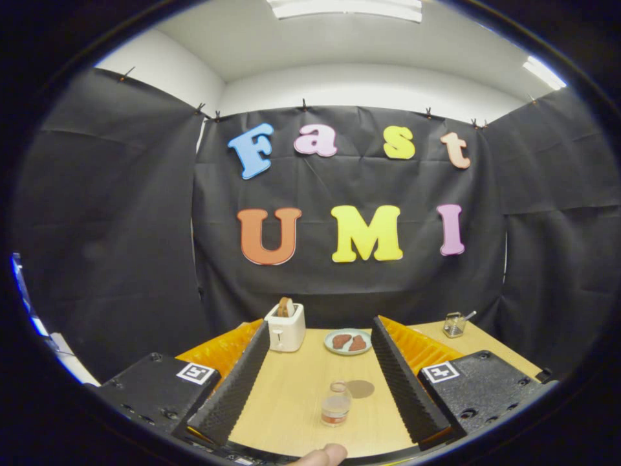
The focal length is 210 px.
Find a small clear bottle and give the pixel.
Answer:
[336, 404]

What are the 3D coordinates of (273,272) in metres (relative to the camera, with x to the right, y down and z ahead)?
(-0.184, 0.223, 1.016)

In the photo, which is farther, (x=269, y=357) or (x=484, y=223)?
(x=484, y=223)

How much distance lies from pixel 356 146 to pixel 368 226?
0.52 m

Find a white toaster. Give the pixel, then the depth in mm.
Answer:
(286,328), 675 mm

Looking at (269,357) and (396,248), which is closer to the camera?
(269,357)

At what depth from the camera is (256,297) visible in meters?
1.01

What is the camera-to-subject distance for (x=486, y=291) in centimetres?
90.5

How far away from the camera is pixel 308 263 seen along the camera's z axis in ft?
3.31

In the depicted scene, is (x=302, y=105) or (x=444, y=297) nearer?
(x=444, y=297)

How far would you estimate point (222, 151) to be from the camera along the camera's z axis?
111.1cm

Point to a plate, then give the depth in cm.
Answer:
(348, 341), 71.9 cm

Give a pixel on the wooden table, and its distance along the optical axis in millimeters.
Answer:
(294, 395), 417 millimeters

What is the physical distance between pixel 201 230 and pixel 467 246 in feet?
4.83

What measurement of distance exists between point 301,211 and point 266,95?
1069mm

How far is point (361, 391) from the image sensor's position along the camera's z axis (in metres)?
0.43

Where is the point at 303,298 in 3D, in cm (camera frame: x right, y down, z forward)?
(-3.5, 36.0, 98.3)

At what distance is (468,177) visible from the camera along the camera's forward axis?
99.1 centimetres

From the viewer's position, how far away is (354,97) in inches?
45.15

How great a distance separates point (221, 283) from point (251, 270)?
206 millimetres

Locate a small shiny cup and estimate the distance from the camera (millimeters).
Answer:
[454, 324], 662 millimeters

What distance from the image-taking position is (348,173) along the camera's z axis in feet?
3.48

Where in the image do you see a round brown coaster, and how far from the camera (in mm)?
(359, 388), 441 mm
